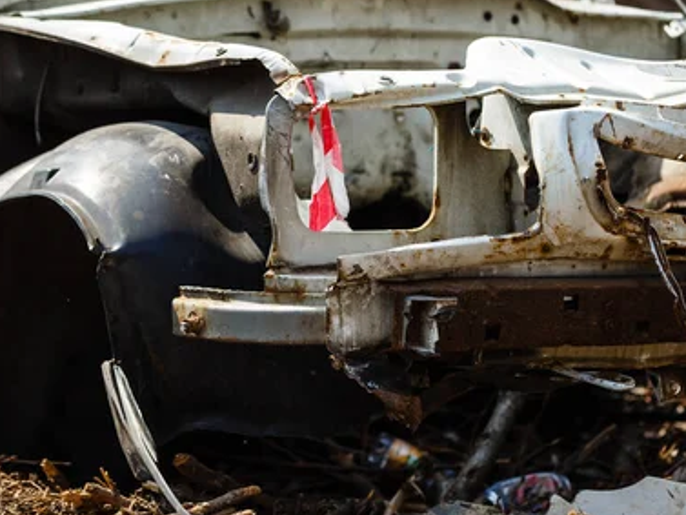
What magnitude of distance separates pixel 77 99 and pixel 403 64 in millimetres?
1096

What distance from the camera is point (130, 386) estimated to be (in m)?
6.88

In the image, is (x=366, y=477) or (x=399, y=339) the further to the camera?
(x=366, y=477)

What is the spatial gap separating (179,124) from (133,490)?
97 cm

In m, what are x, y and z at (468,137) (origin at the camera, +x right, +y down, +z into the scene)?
(0.26, -0.25, 6.62)

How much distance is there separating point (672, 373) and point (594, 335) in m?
0.54

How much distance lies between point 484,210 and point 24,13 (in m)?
2.59

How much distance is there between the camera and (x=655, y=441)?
897 centimetres

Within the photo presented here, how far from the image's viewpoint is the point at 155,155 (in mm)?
7187

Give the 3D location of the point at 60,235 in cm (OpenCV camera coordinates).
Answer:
(-72, -6, 811)

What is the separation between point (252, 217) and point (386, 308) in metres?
0.93

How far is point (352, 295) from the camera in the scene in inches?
239

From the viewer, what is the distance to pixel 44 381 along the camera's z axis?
28.3ft

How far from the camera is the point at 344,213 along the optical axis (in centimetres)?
652

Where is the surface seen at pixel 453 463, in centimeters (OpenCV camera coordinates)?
(31, 57, 887)

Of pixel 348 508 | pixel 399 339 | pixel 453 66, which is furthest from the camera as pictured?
pixel 453 66

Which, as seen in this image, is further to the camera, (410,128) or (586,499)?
(410,128)

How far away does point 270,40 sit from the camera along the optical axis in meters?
8.55

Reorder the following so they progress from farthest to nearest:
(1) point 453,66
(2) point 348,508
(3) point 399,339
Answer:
(1) point 453,66 → (2) point 348,508 → (3) point 399,339

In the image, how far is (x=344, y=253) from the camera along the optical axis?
20.9 ft

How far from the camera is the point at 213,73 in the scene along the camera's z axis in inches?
283

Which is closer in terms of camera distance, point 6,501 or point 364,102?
point 364,102

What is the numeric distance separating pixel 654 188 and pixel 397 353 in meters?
2.08
